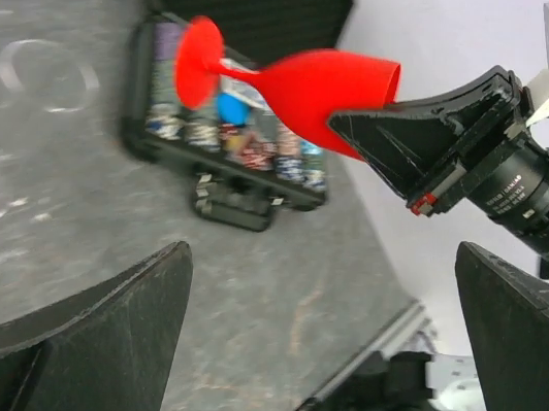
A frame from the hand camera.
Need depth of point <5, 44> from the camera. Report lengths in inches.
20.8 inches
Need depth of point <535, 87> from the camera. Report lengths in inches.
9.9 inches
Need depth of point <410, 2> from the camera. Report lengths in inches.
31.7 inches
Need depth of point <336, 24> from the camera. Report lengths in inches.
31.3 inches
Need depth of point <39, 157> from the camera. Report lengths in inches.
19.9 inches
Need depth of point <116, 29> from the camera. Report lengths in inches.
25.2 inches
